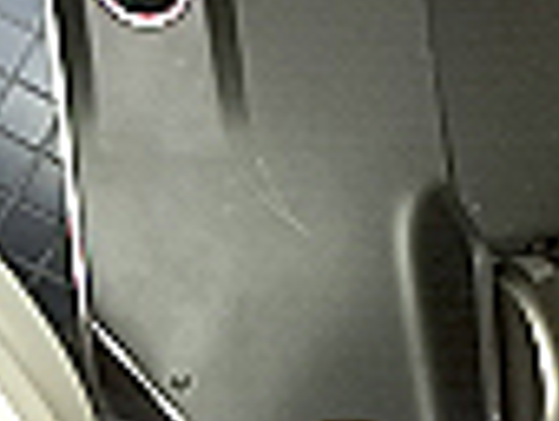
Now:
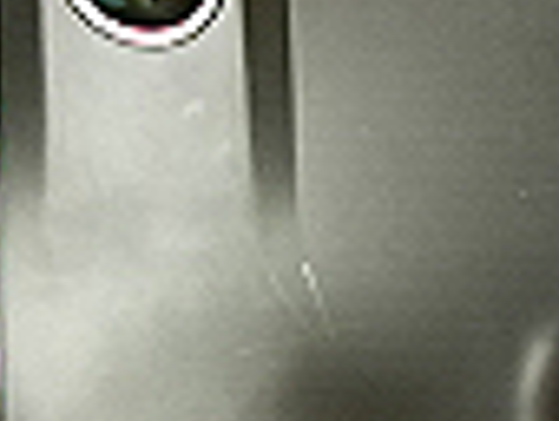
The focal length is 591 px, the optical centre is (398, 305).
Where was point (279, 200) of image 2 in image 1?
[236, 114]
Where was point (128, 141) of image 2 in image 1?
[143, 85]
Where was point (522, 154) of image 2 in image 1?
[393, 80]
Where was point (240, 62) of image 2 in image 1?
[206, 32]
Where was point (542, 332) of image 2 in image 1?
[413, 191]
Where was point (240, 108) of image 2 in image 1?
[208, 61]
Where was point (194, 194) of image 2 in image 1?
[185, 115]
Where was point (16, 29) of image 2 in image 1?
[70, 22]
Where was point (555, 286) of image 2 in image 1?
[421, 162]
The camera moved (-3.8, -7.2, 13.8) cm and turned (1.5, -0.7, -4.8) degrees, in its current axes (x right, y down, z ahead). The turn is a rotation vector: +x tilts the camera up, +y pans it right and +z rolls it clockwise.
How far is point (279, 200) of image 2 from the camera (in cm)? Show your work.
In image 1: (236, 114)
Lens distortion: small
With the camera's turn undone = (236, 114) rotated by (-1.5, 0.7, 4.8) degrees = (261, 119)
Disparity in y = 119 - 200 = -81 px
Pixels from centre = 119 - 305 = -186 px
Depth = (focal length * move down - pixels from centre * move ahead) / disparity = (591 * (-7.2) - (-186) * 13.8) / (-81) = (-4255.2 - (-2566.8)) / (-81) = -1688.4 / (-81) = 20.8 cm
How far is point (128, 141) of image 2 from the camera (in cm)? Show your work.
In image 1: (143, 85)
Lens distortion: small
With the camera's turn undone = (143, 85) rotated by (-1.5, 0.7, 4.8) degrees = (172, 84)
Disparity in y = 84 - 141 = -57 px
Pixels from centre = 84 - 305 = -221 px
Depth = (focal length * move down - pixels from centre * move ahead) / disparity = (591 * (-7.2) - (-221) * 13.8) / (-57) = (-4255.2 - (-3049.8)) / (-57) = -1205.4 / (-57) = 21.1 cm
